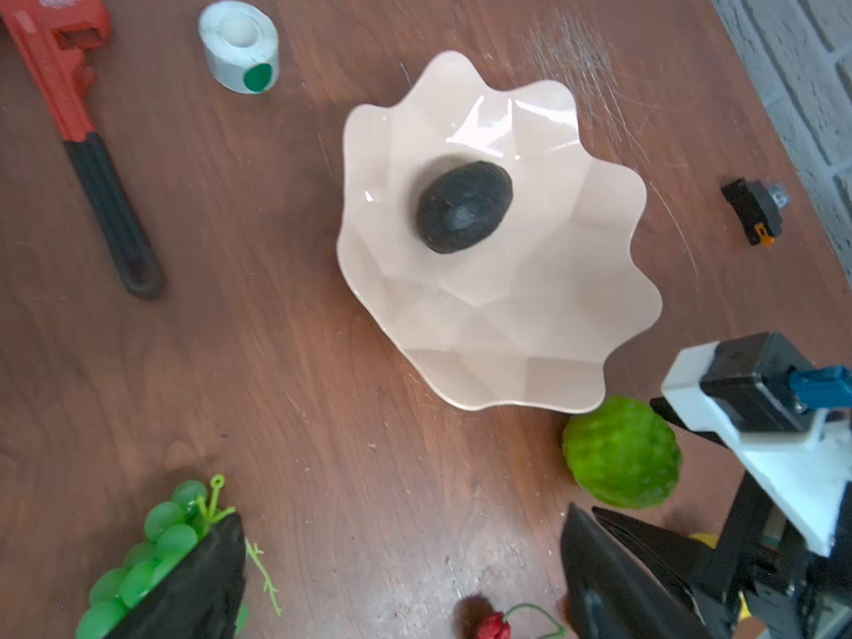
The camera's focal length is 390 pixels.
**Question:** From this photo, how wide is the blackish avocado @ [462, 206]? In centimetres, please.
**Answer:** 6cm

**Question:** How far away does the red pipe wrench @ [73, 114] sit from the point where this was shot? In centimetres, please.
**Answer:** 26cm

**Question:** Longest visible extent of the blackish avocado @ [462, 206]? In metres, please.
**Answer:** 0.08m

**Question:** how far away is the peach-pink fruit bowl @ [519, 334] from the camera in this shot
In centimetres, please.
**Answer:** 29cm

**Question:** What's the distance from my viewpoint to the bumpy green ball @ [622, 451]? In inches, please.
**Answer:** 10in

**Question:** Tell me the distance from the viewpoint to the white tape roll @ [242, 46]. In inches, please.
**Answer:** 12in

